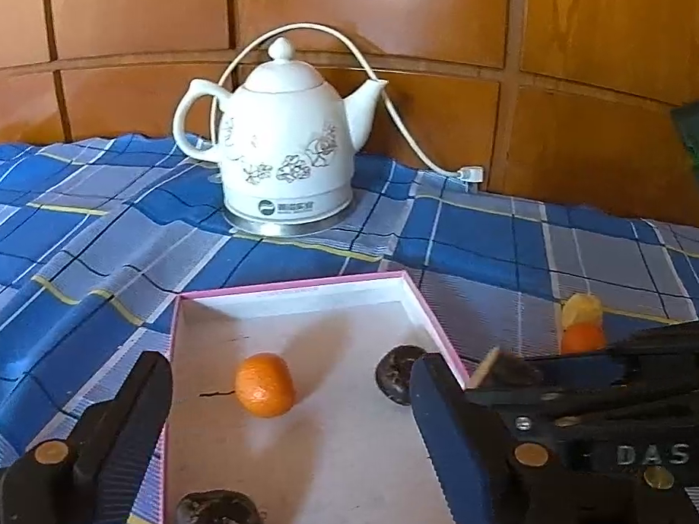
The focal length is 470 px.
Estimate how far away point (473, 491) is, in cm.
6.9
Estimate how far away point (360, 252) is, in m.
0.459
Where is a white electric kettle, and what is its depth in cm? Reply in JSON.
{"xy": [286, 147], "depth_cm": 45.8}
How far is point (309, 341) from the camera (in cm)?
35.4
